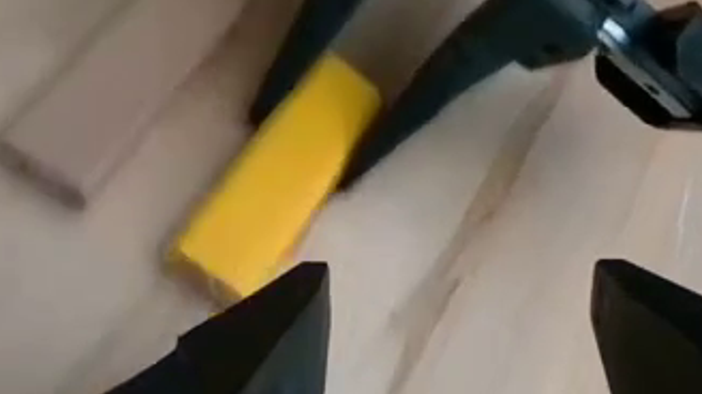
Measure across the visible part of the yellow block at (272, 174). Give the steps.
True span: about 2.5 cm
Opposite edges: (243, 153), (318, 209)
Span in pixels = sqrt((318 - 243)^2 + (209 - 153)^2) = 94 px
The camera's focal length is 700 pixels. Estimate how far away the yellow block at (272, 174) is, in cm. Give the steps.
Distance from the camera = focal length * true span / span in pixels = 700 * 2.5 / 94 = 18.6 cm
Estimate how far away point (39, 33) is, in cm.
17.9
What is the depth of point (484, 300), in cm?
21.4
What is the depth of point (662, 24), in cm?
18.2
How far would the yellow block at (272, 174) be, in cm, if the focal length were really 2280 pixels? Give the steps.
Distance from the camera = focal length * true span / span in pixels = 2280 * 2.5 / 94 = 60.6 cm
